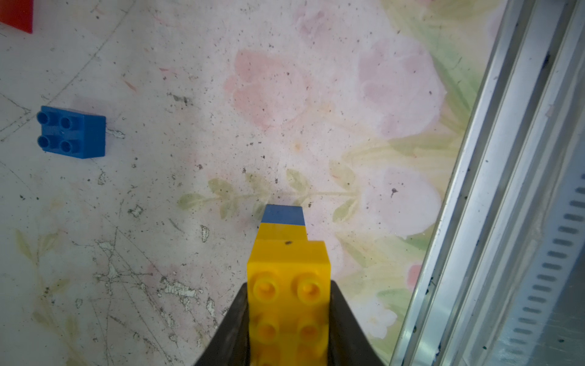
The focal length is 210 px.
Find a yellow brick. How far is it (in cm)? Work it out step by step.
Location: (289, 267)
Endpoints: (248, 294), (329, 294)
Span in pixels = 329 - 248 = 81 px
Physical span ~ 3.0 cm
Distance from the camera = focal length * physical span / span in pixels = 210 * 3.0 / 81 = 7.8 cm
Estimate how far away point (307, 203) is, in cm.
18.1
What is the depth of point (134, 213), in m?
0.18
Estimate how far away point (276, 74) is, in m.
0.16
